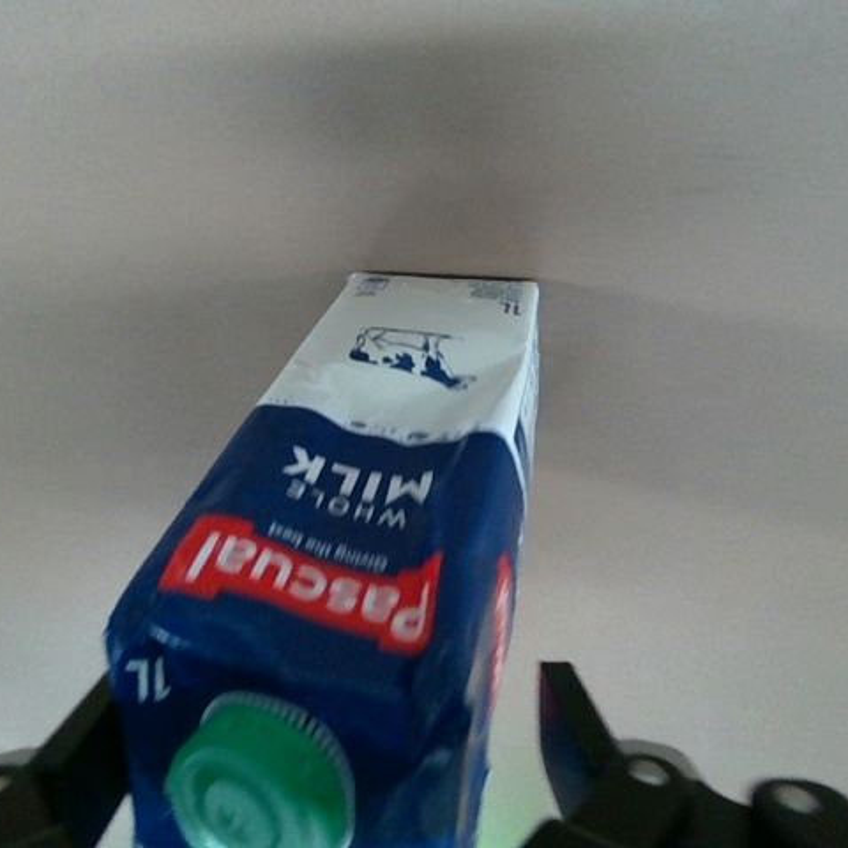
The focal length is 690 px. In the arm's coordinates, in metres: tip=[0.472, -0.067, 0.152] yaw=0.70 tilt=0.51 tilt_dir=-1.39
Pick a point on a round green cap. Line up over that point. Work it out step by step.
Round green cap: pixel (260, 778)
Where the gripper would land: (456, 378)
Gap right in the image ≈ 0.001 m
Gap up in the image ≈ 0.026 m, ignoring height (the point only appears below the landing spot because of the viewpoint)
Image right, in the arm's axes = (cos(yaw), sin(yaw)) = (cos(0.70), sin(0.70)) = (0.765, 0.644)
Image up, in the arm's axes = (-sin(yaw), cos(yaw)) = (-0.644, 0.765)
Move = gap right × image right + gap up × image up = 0.001 × (0.765, 0.644) + 0.026 × (-0.644, 0.765) = (-0.016, 0.021) m
Goal = tip + move = (0.472, -0.067) + (-0.016, 0.021) = (0.456, -0.046) m
Length of the move = √((-0.016)² + 0.021²) = 0.026 m
Lined up before moving (within 0.02 m)? 0.026 ≥ 0.02, so no
